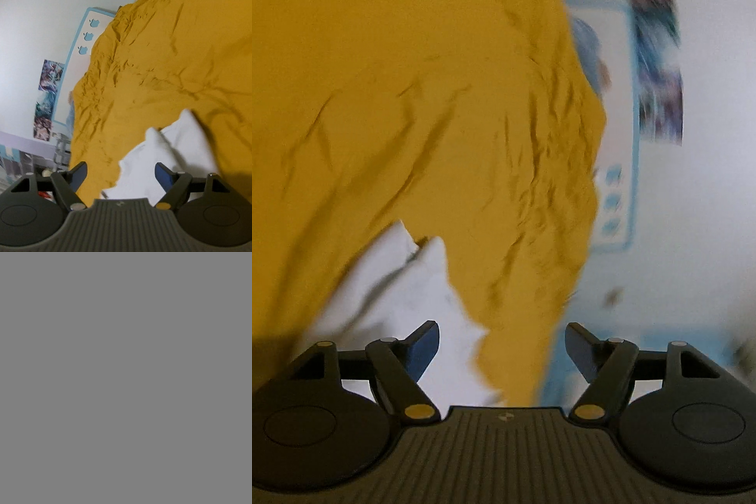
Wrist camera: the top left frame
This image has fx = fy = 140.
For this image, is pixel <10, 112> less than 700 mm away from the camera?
no
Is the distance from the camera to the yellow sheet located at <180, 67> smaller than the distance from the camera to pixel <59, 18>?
yes
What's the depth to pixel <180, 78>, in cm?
around 23.2 cm
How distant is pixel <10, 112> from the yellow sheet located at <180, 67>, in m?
around 2.315 m
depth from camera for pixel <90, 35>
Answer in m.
around 1.323 m
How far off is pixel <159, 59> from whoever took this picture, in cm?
around 32.0 cm
